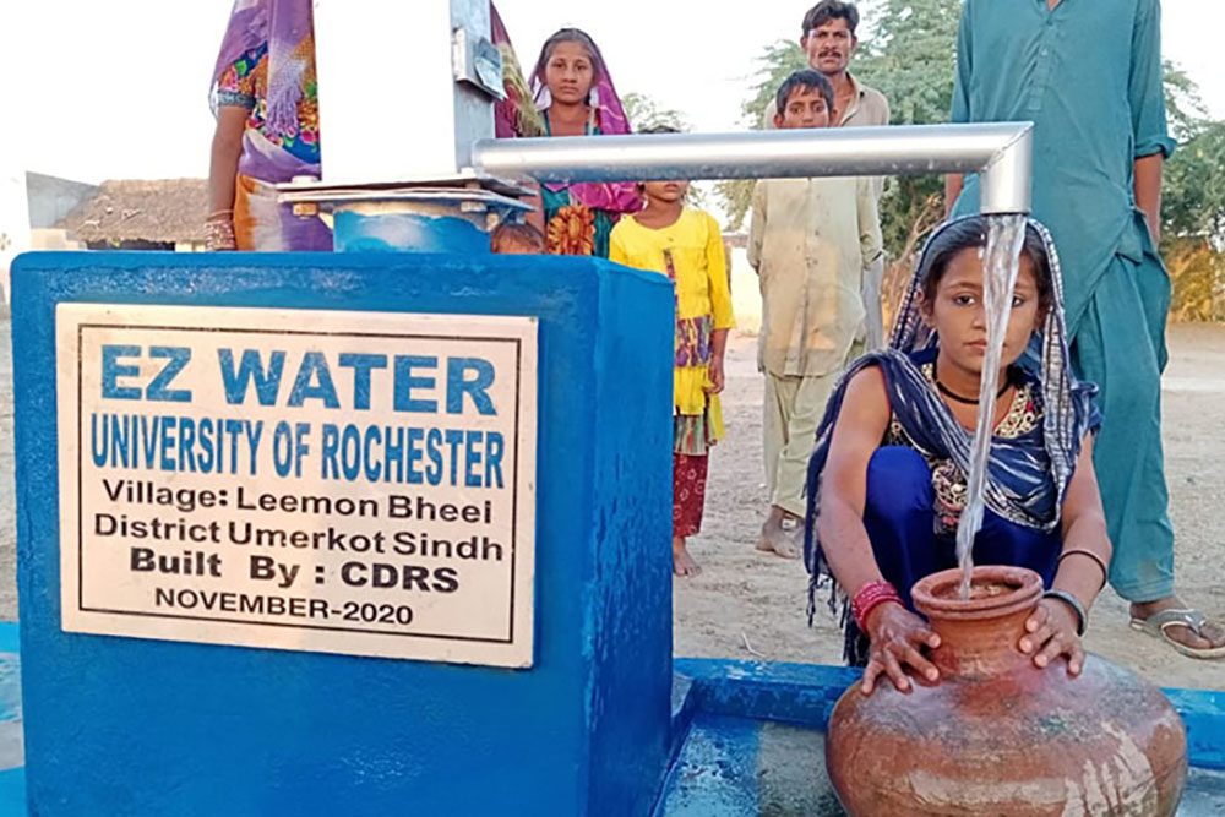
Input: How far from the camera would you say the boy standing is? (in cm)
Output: 494 centimeters
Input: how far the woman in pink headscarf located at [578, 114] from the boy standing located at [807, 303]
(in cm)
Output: 110 centimeters
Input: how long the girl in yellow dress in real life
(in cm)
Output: 104 centimeters
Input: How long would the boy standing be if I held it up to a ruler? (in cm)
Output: 137 centimeters
